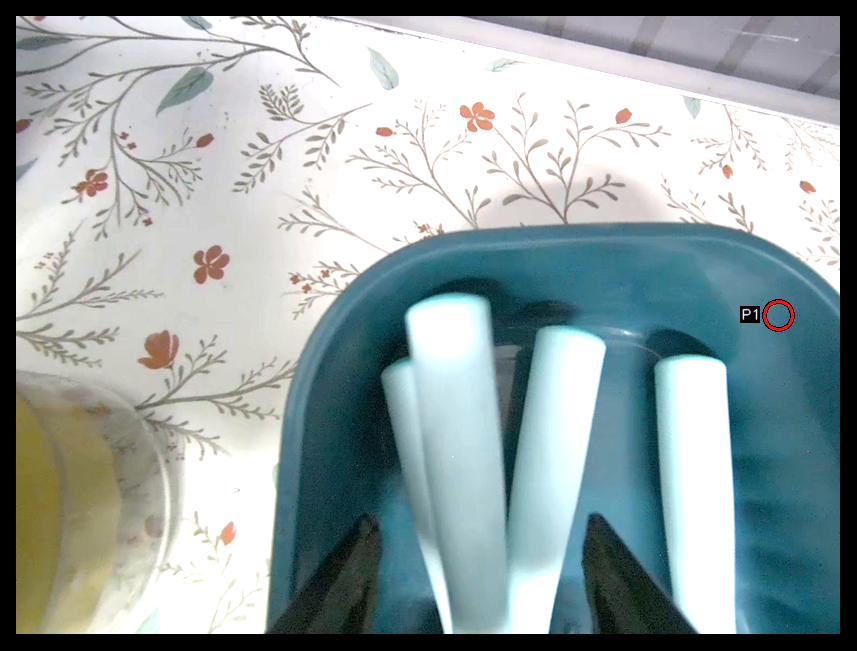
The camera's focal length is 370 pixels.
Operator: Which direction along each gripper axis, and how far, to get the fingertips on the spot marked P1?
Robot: Right by 9.6 cm / up by 3.7 cm / forward by 4.4 cm
